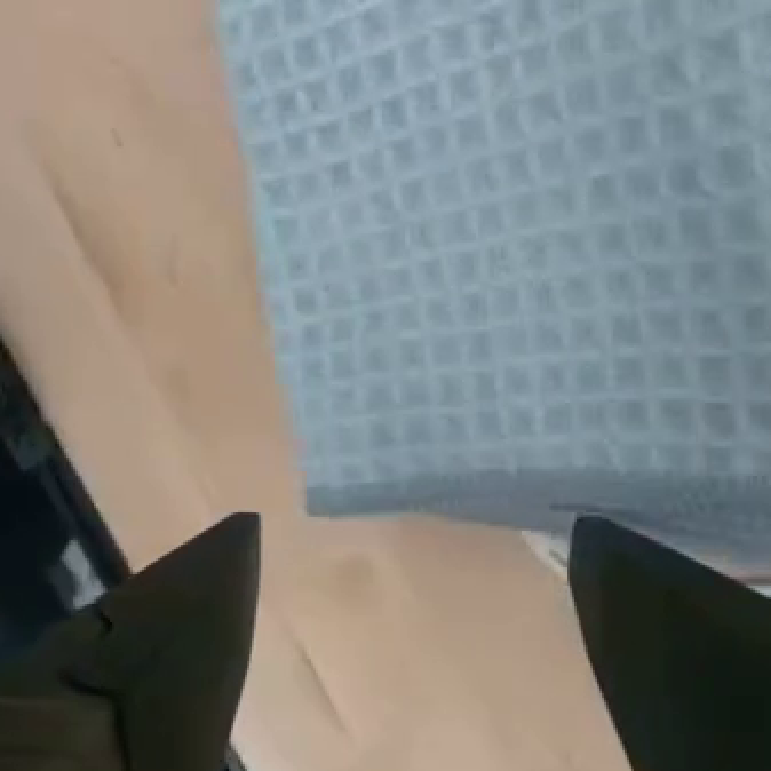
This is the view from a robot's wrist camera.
Prompt: Work out whether, in its camera frame, the gripper shifts up or down to point straight at the cloth near (586, 186).
Response: up

Prompt: Where does the cloth near (586, 186) sit, left or right, with respect to the gripper?
Response: right

Prompt: How much approach distance remains between the fingertips and the cloth near (586, 186)?
Response: approximately 2.5 cm

